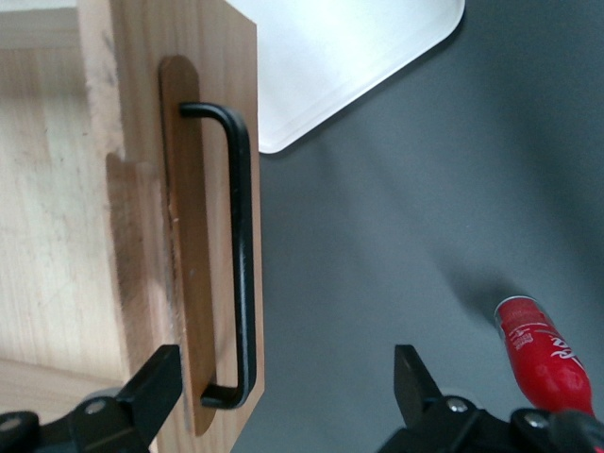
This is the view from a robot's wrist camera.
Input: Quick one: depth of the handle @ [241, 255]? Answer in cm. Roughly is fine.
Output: 18 cm.
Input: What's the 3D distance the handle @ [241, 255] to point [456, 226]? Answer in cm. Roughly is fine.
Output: 30 cm.
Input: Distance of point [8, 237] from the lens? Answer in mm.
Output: 300 mm.
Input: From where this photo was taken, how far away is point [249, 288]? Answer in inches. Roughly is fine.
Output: 7 in.
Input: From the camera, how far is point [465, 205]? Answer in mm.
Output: 393 mm.
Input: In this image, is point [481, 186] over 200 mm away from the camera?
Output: Yes.
